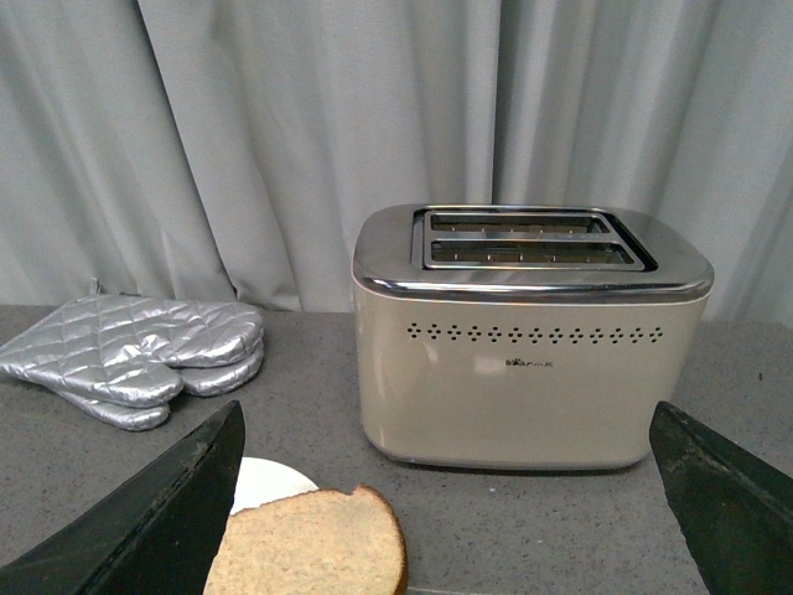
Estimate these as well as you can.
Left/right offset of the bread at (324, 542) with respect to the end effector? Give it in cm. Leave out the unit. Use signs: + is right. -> -5.7
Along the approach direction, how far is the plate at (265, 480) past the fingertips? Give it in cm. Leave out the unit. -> 18.8
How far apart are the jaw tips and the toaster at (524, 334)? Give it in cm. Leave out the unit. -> 23.7
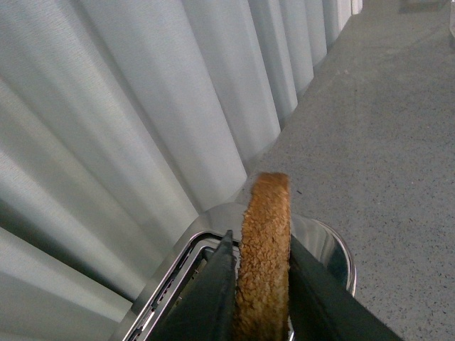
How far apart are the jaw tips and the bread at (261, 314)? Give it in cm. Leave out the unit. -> 2.8
